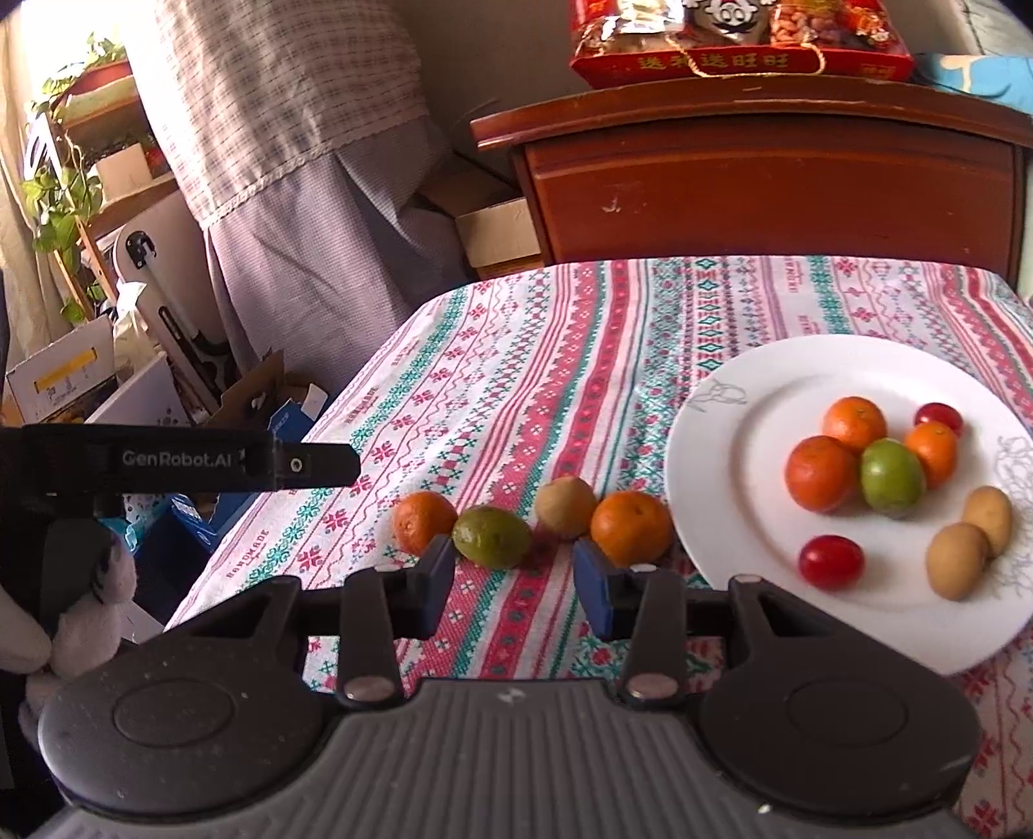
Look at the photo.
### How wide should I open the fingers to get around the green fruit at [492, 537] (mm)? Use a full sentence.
The real width of the green fruit at [492, 537] is roughly 34 millimetres.

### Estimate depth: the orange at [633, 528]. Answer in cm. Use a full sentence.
The distance between the lens and the orange at [633, 528] is 17.8 centimetres.

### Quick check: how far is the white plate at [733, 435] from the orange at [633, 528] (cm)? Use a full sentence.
The orange at [633, 528] lies at a distance from the white plate at [733, 435] of about 7.9 centimetres.

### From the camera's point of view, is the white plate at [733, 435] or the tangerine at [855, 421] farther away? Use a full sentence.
Between the tangerine at [855, 421] and the white plate at [733, 435], the greater distance from the camera belongs to the white plate.

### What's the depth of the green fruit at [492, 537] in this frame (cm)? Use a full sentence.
The green fruit at [492, 537] has a depth from the camera of 19.7 centimetres.

